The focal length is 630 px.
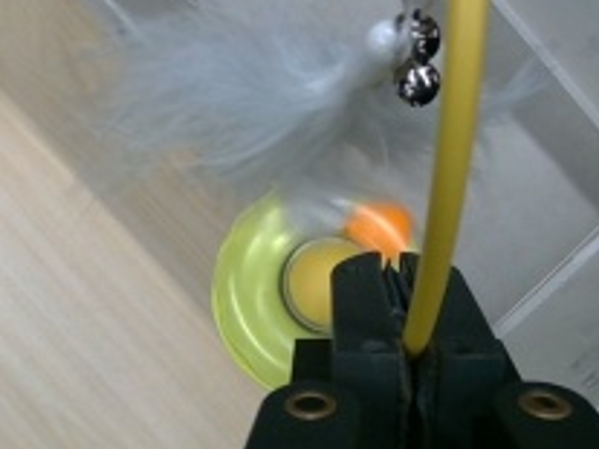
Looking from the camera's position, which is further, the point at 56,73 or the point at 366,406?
the point at 56,73

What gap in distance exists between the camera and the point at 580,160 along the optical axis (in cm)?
51.4

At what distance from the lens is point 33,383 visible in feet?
1.585

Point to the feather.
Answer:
(256, 79)

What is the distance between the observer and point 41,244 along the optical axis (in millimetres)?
497

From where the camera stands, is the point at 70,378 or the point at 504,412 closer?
the point at 504,412

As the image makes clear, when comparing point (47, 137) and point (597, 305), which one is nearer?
point (597, 305)

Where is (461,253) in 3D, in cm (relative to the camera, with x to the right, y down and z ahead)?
(13.1, 2.4, 50.2)

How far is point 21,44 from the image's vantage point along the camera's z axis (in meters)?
0.517

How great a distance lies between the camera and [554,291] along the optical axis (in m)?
0.493

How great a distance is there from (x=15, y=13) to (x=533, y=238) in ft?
1.484

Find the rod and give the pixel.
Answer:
[461, 108]

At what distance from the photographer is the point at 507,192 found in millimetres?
510

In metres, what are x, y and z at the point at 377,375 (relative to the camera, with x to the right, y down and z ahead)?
(0.010, 0.020, 0.081)

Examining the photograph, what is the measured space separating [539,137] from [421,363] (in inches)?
18.82

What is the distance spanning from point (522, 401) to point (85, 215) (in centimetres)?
47.1

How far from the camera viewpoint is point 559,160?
514 millimetres

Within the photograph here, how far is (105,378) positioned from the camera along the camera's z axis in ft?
1.592

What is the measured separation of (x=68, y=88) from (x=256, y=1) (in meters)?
0.165
